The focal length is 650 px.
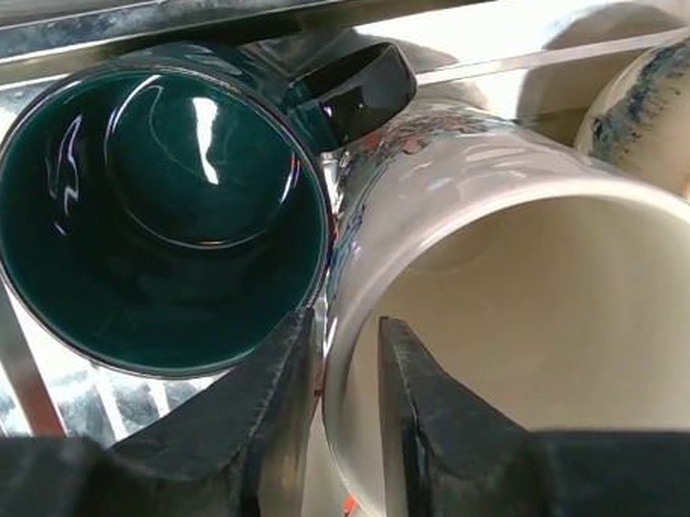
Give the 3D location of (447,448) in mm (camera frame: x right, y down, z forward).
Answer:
(11, 21, 72)

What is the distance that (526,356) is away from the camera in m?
0.199

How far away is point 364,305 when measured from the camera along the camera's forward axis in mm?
126

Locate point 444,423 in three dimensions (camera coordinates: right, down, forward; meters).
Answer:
(0.013, 0.021, 0.082)

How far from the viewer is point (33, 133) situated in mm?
163

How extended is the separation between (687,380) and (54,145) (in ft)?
0.577

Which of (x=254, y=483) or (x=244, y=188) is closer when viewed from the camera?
(x=254, y=483)

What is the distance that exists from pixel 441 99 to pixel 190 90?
92 millimetres

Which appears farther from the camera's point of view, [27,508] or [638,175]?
[638,175]

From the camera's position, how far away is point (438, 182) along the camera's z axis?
0.140 meters

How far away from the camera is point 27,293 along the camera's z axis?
17.4cm

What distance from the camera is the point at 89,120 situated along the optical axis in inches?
8.35

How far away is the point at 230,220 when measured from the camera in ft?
0.822

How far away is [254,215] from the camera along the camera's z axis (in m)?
0.250

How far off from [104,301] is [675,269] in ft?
0.518

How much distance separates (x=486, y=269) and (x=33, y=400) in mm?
200

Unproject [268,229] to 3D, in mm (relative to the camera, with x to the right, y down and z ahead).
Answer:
(-29, -11, 248)

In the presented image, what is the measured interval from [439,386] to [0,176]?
125 mm

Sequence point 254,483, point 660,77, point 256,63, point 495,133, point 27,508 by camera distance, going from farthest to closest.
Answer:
point 256,63 > point 660,77 > point 495,133 > point 254,483 > point 27,508

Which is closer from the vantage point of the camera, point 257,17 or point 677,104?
point 677,104

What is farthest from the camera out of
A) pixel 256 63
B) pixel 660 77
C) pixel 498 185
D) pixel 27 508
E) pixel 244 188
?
pixel 244 188

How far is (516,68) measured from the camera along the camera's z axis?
0.243 meters

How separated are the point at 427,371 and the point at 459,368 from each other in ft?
0.334
